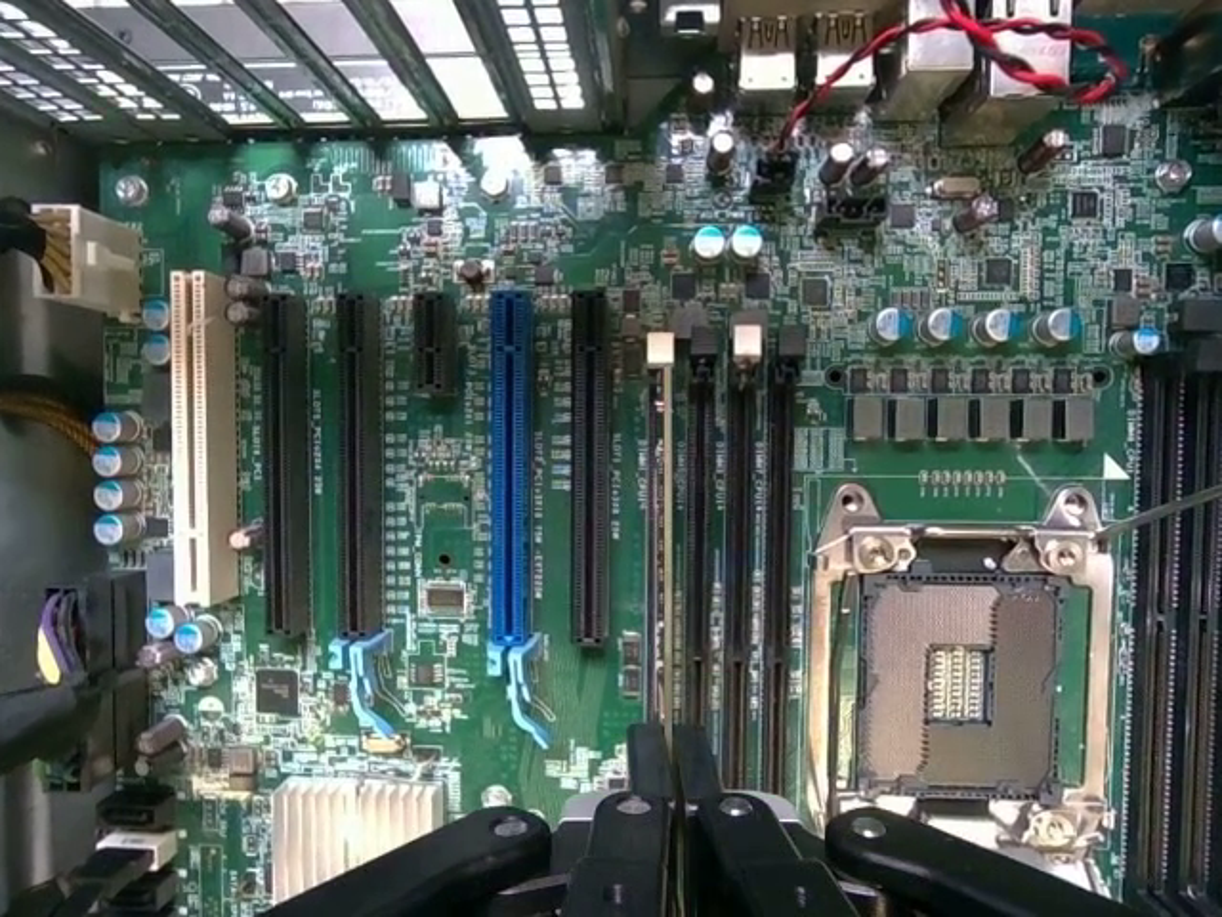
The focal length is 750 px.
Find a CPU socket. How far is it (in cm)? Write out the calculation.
Position in the image: (953, 679)
Edge pixels: (806, 670), (1111, 677)
Size in the image = √((1111 − 806)² + (677 − 670)²) = 305 px
Real size ≈ 7.8 cm
Distance from the camera = focal length × real size ÷ size in the image = 750 × 7.8 ÷ 305 = 19.2 cm
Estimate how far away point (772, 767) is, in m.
0.197
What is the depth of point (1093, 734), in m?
0.192
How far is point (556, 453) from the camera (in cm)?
19.9
